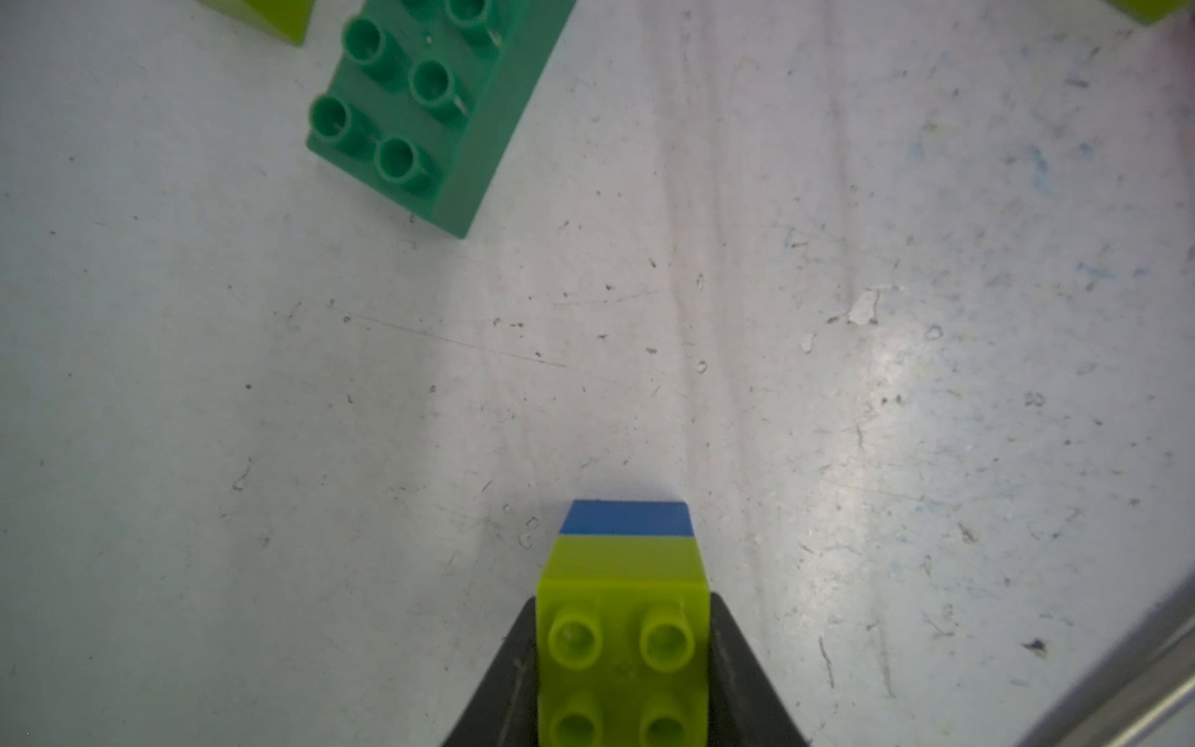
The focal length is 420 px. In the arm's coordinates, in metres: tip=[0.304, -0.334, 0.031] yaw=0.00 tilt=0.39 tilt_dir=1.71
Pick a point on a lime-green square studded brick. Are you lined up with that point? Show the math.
Lime-green square studded brick: at (624, 589)
Going straight down, the gripper lands at: (619, 612)
Gap right in the picture ≈ 0.002 m
Gap up in the picture ≈ 0.018 m
Picture right, in the arm's axes = (cos(yaw), sin(yaw)) = (cos(0.00), sin(0.00)) = (1.000, 0.000)
Picture up, in the arm's axes = (-sin(yaw), cos(yaw)) = (0.000, 1.000)
Move = gap right × picture right + gap up × picture up = 0.002 × (1.000, 0.000) + 0.018 × (0.000, 1.000) = (0.002, 0.018) m
New position = tip + move = (0.304, -0.334) + (0.002, 0.018) = (0.306, -0.316) m
Length of the move = √(0.002² + 0.018²) = 0.018 m
Lined up (within 0.02 m)? 0.018 < 0.02, so yes
